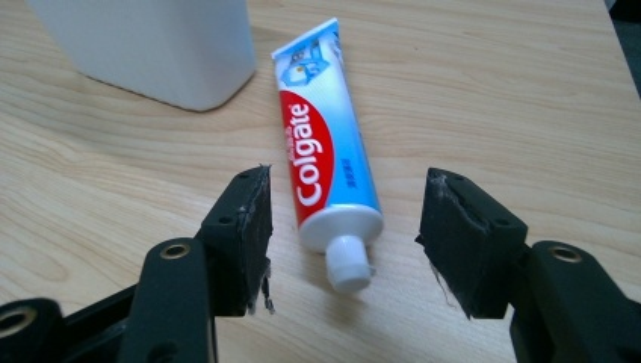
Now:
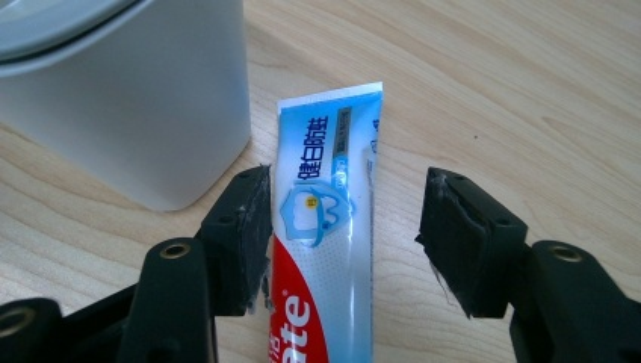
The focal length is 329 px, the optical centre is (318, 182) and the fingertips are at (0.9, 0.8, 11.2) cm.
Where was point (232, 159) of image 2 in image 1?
[242, 82]
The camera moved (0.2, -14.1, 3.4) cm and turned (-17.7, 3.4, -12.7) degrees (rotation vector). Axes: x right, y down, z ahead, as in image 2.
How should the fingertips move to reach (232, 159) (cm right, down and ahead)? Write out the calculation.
In image 1: (242, 82)
Lens distortion: small
With the camera's turn undone = (242, 82) rotated by (17.7, -3.4, 12.7) degrees = (247, -68)
Parallax in y = -68 - 159 = -227 px
Pixels from centre = -68 - 182 = -250 px
Depth = (focal length × move down - pixels from centre × move ahead) / parallax = (329 × (-14.1) - (-250) × 3.4) / (-227) = (-4638.9 - (-850)) / (-227) = -3788.9 / (-227) = 16.7 cm
Right of the camera = (x - centre x) × depth / focal length = (232 - 318) × 16.7 / 329 = -4.4 cm
Down from the camera = (y - centre y) × depth / focal length = (159 - 182) × 16.7 / 329 = -1.2 cm
Offset = (right, down, depth) - fingertips = (-4.4, -1.2, 16.7) - (0.9, 0.8, 11.2) = (-5.3, -2.0, 5.5) cm
Would closing now pinch that exact spot? no
